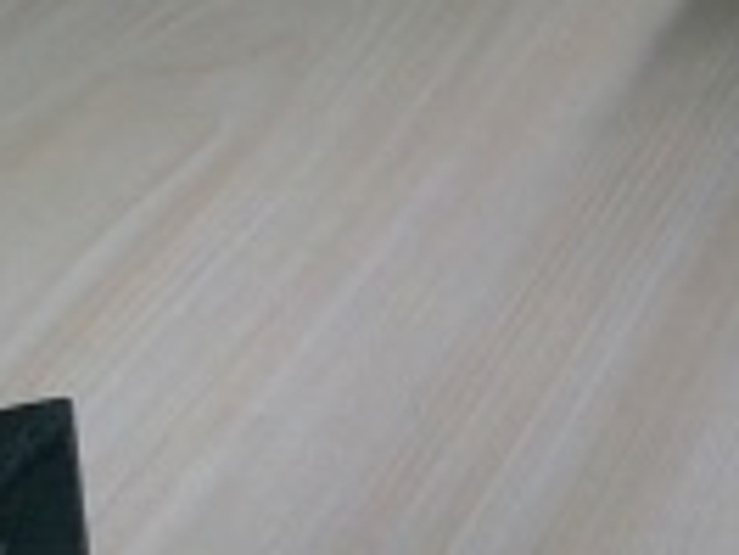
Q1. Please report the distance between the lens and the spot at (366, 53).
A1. Roughly 0.258 meters.

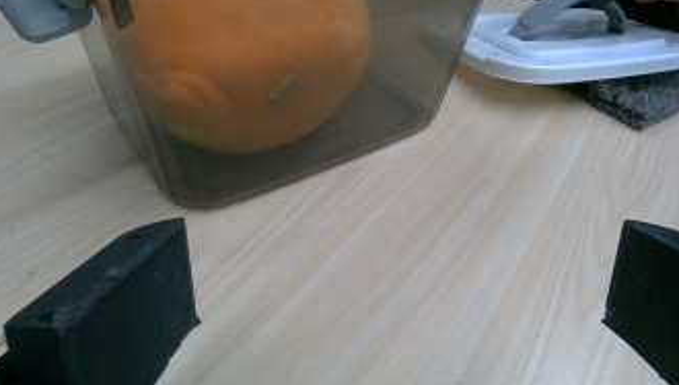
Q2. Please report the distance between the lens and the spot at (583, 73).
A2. Roughly 0.331 meters.

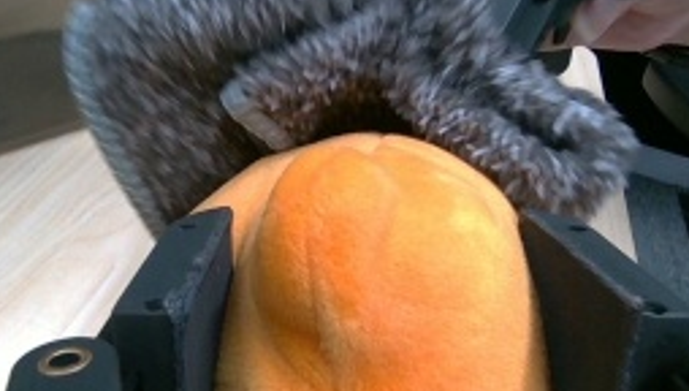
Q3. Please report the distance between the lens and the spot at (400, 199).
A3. Roughly 0.087 meters.

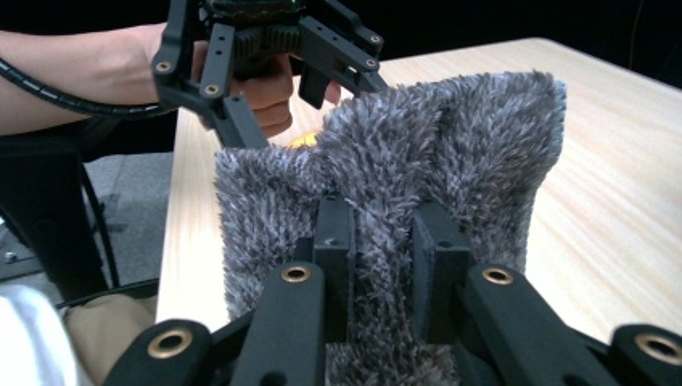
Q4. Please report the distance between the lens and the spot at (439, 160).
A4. Roughly 0.090 meters.

